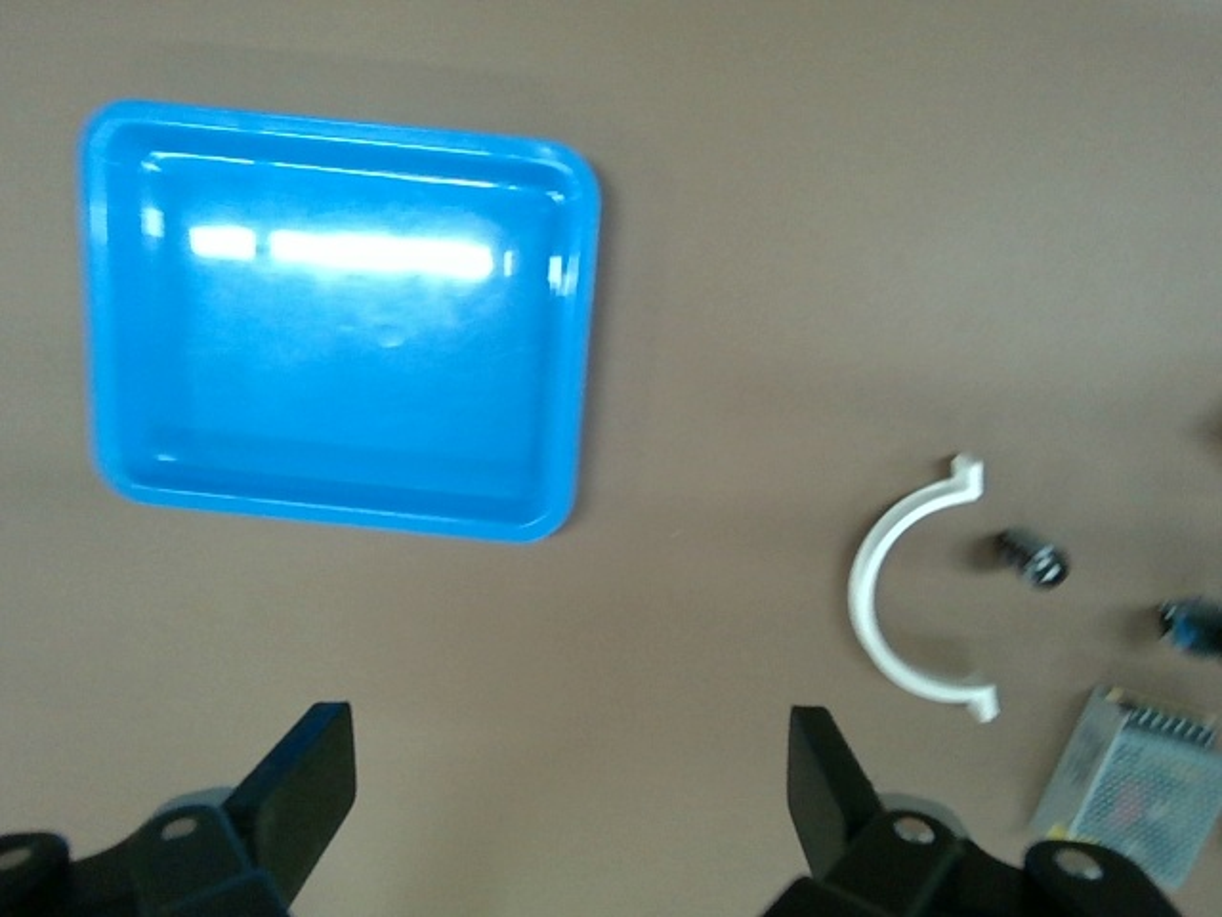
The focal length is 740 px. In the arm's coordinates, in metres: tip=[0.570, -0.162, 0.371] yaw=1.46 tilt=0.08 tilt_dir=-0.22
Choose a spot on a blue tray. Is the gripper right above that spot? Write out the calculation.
Blue tray: pixel (340, 310)
Spot straight below the gripper: (607, 465)
Gap right in the picture ≈ -0.182 m
Gap up in the picture ≈ 0.113 m
Picture right, in the arm's axes = (cos(yaw), sin(yaw)) = (cos(1.46), sin(1.46)) = (0.111, 0.994)
Picture up, in the arm's axes = (-sin(yaw), cos(yaw)) = (-0.994, 0.111)
Move = gap right * picture right + gap up * picture up = -0.182 * (0.111, 0.994) + 0.113 * (-0.994, 0.111) = (-0.133, -0.168) m
Target = tip + move = (0.570, -0.162) + (-0.133, -0.168) = (0.437, -0.330) m
Length of the move = sqrt((-0.133)^2 + (-0.168)^2) = 0.214 m
Lined up (within 0.02 m)? 0.214 >= 0.02, so no
